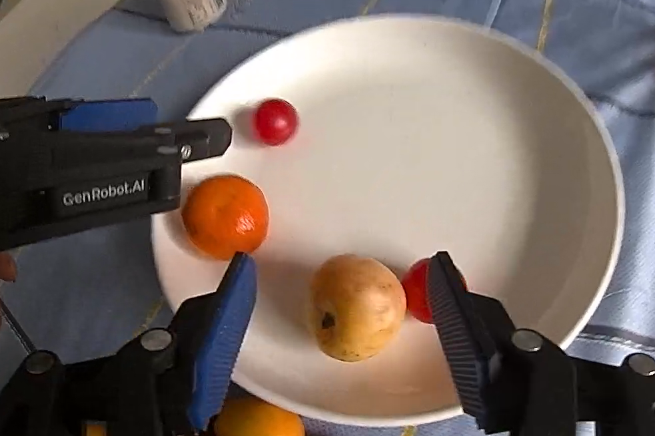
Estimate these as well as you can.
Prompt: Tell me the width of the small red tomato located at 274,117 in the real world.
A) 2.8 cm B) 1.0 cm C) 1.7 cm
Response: A

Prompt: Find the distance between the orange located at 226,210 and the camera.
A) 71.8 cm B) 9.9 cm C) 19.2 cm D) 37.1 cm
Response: C

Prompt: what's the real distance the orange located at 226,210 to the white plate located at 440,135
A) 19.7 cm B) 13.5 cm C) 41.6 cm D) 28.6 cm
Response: B

